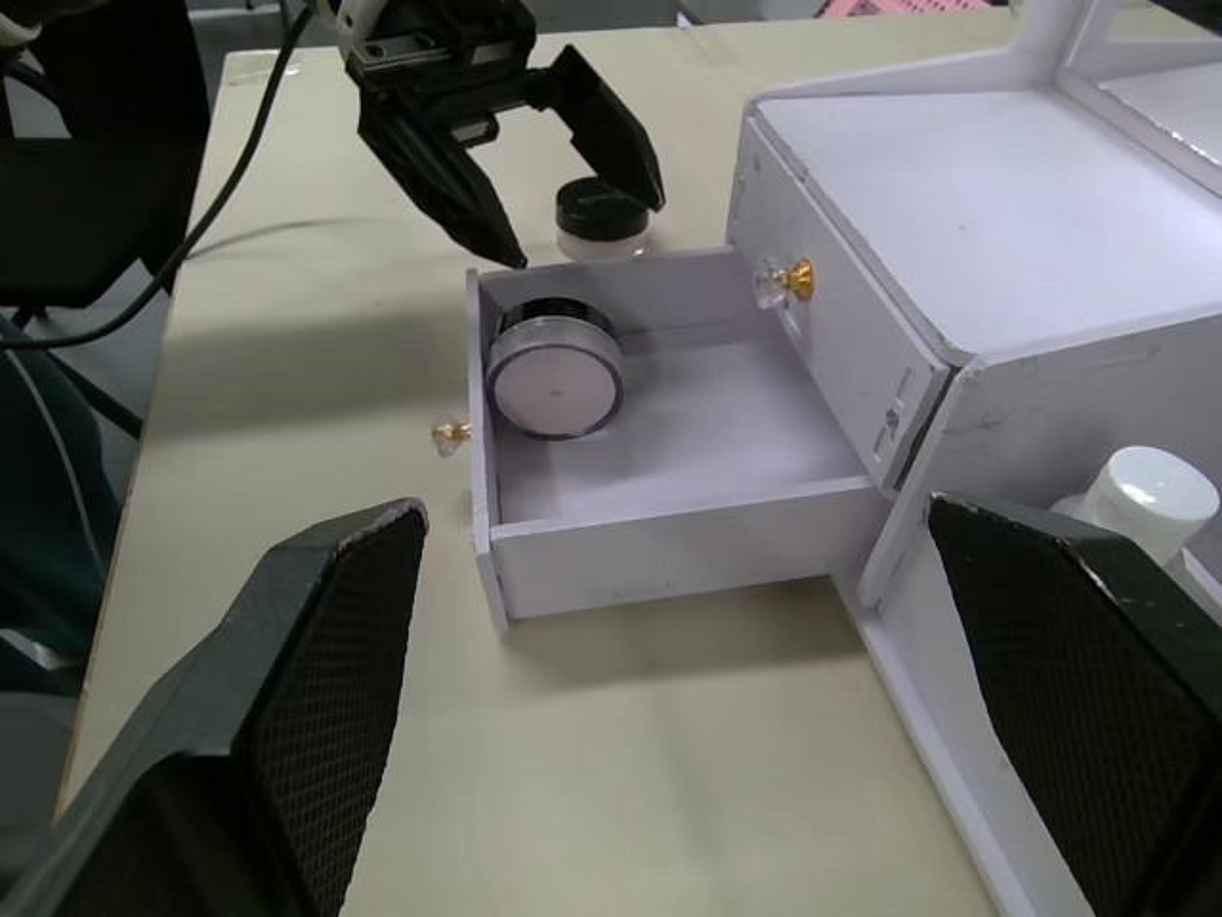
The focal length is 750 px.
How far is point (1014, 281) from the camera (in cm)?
20.6
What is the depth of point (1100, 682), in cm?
6.8
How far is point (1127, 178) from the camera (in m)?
0.25
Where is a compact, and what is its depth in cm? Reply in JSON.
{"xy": [554, 354], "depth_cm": 27.2}
